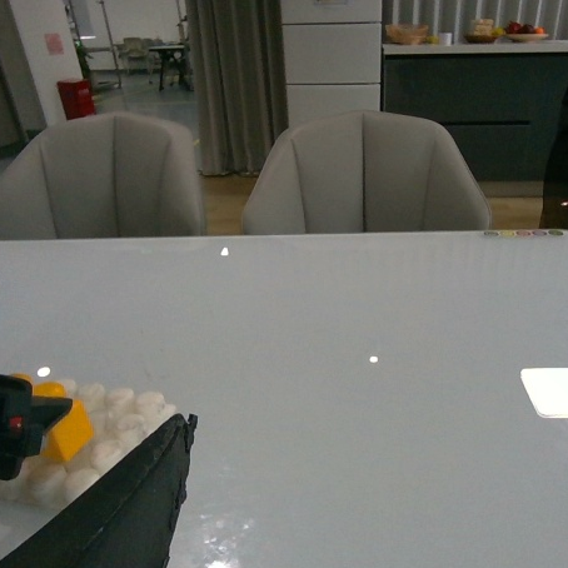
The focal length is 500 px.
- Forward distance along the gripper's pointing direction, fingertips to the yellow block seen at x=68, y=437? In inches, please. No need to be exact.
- Around 8 in
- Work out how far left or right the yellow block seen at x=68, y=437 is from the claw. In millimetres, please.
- Left by 213 mm
